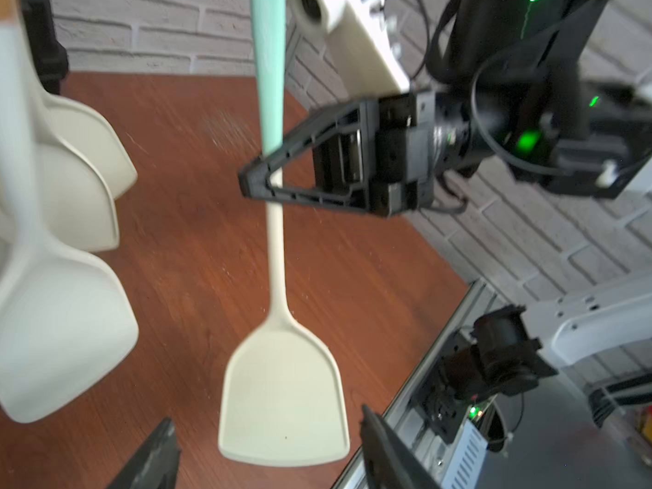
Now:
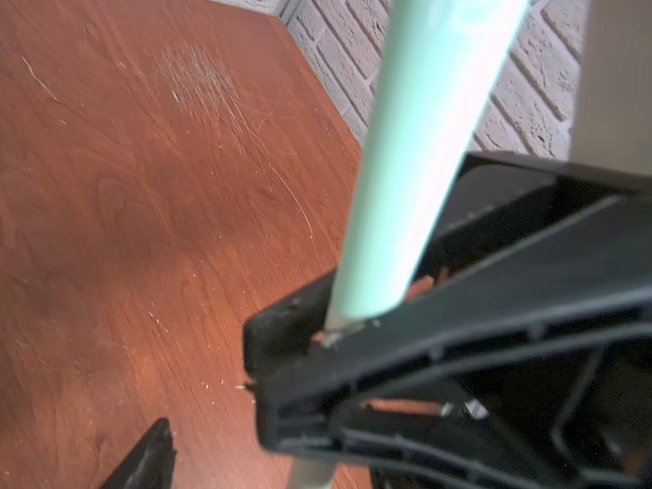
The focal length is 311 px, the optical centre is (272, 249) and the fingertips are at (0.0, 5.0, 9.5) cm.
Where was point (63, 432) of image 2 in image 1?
[188, 327]
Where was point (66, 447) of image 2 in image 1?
[191, 335]
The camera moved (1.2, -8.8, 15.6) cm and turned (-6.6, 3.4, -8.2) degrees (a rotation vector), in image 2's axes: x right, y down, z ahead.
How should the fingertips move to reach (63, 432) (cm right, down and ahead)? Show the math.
In image 1: (188, 327)
Lens distortion: small
Without the rotation = (188, 327) rotated by (6.6, -3.4, 8.2) degrees = (162, 277)
Parallax in y = 277 − 432 = -155 px
Pixels from centre = 277 − 249 = 28 px
Depth = (focal length × move down − pixels from centre × move ahead) / parallax = (311 × (-8.8) − 28 × 15.6) / (-155) = (-2736.8 − 436.8) / (-155) = -3173.6 / (-155) = 20.5 cm
Right of the camera ≈ -13.8 cm
Down from the camera ≈ 11.3 cm
From the fingertips = (right, down, depth) − fingertips = (-13.8, 11.3, 20.5) − (0.0, 5.0, 9.5) = (-13.8, 6.3, 11.0) cm
Between the fingers? no
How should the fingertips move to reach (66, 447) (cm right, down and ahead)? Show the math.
In image 1: (191, 335)
Lens distortion: small
Without the rotation = (191, 335) rotated by (6.6, -3.4, 8.2) degrees = (164, 285)
Parallax in y = 285 − 447 = -162 px
Pixels from centre = 285 − 249 = 36 px
Depth = (focal length × move down − pixels from centre × move ahead) / parallax = (311 × (-8.8) − 36 × 15.6) / (-162) = (-2736.8 − 561.6) / (-162) = -3298.4 / (-162) = 20.4 cm
Right of the camera ≈ -13.5 cm
Down from the camera ≈ 12.2 cm
From the fingertips = (right, down, depth) − fingertips = (-13.5, 12.2, 20.4) − (0.0, 5.0, 9.5) = (-13.5, 7.2, 10.9) cm
Between the fingers? no
